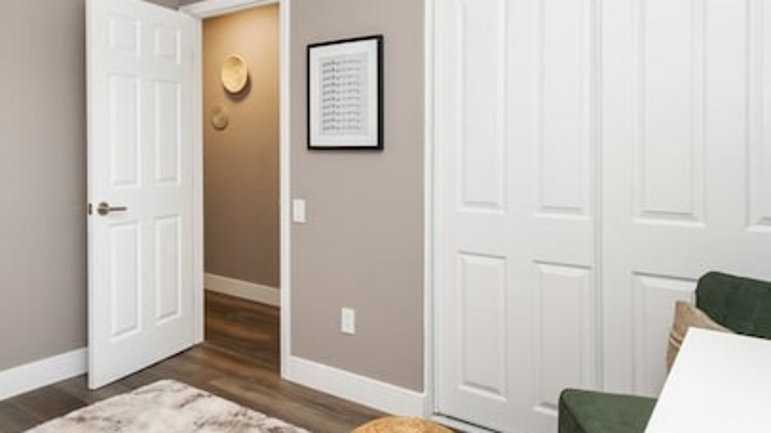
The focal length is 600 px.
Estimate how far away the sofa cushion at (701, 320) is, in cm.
185.9
